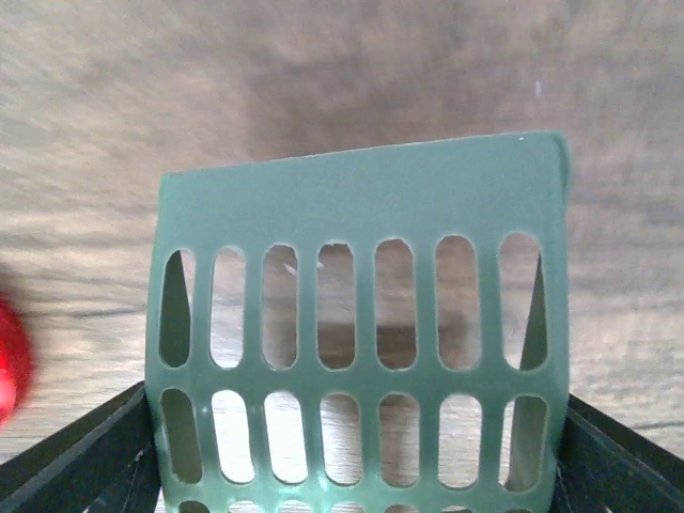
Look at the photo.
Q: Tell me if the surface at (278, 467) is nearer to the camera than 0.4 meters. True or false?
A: true
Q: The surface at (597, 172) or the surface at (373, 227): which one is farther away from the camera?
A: the surface at (597, 172)
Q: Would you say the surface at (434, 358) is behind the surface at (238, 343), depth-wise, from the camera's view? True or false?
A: false
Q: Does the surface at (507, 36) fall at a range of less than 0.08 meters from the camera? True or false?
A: false
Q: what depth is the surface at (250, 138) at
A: about 0.127 meters
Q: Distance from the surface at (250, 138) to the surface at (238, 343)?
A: about 0.067 meters
